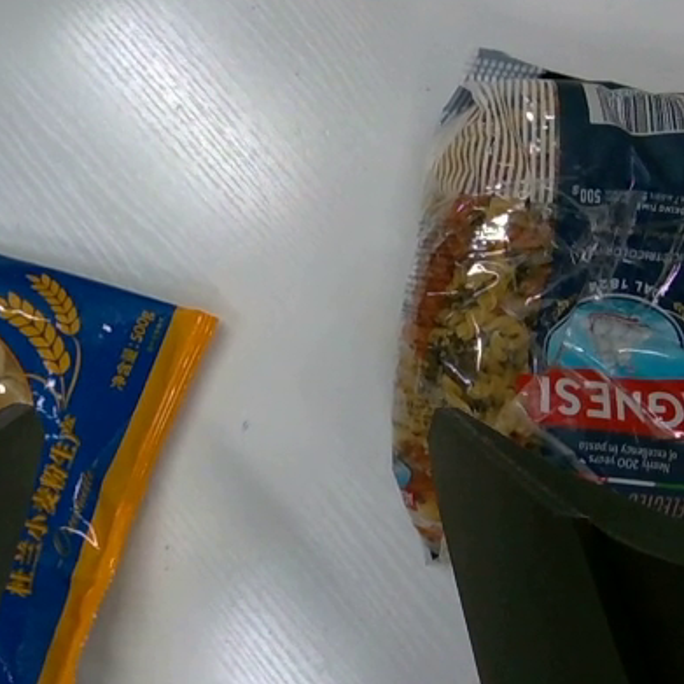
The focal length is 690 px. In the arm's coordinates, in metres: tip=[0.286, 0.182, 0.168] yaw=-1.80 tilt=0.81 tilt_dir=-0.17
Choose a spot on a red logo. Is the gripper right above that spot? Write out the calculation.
Red logo: pixel (672, 408)
Where the gripper would land: (267, 353)
Gap right in the picture ≈ 0.142 m
Gap up in the picture ≈ -0.012 m
Picture right, in the arm's axes = (cos(yaw), sin(yaw)) = (cos(-1.80), sin(-1.80)) = (-0.227, -0.974)
Picture up, in the arm's axes = (-sin(yaw), cos(yaw)) = (0.974, -0.227)
Move = gap right · picture right + gap up · picture up = 0.142 · (-0.227, -0.974) + (-0.012) · (0.974, -0.227) = (-0.044, -0.136) m
Target = tip + move = (0.286, 0.182) + (-0.044, -0.136) = (0.242, 0.046) m
Length of the move = √((-0.044)² + (-0.136)²) = 0.143 m
Lined up (within 0.02 m)? 0.143 ≥ 0.02, so no
